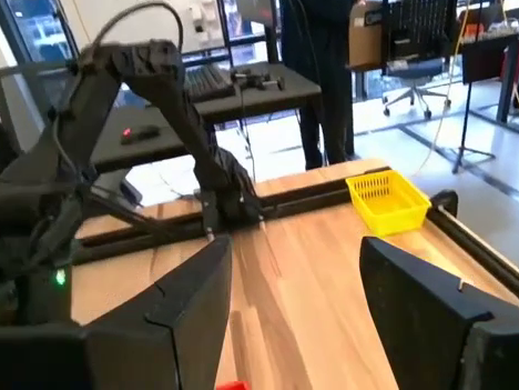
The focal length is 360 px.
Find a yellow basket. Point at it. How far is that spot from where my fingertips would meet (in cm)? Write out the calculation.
Where the fingertips would meet: at (302, 250), depth ~ 10.9 cm
Yellow basket: at (387, 200), depth ~ 75.6 cm
Ahead = object depth - fingertip depth = 75.6 - 10.9 = 64.7 cm
Right of the fingertips ~ 24.2 cm
Down from the fingertips ~ 0.5 cm
Distance = sqrt(ahead**2 + right**2 + down**2) = sqrt(64.7**2 + 24.2**2 + 0.5**2) = 69.1 cm
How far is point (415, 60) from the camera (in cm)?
224.4
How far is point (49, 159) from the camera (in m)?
0.342
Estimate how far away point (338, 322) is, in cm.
51.0
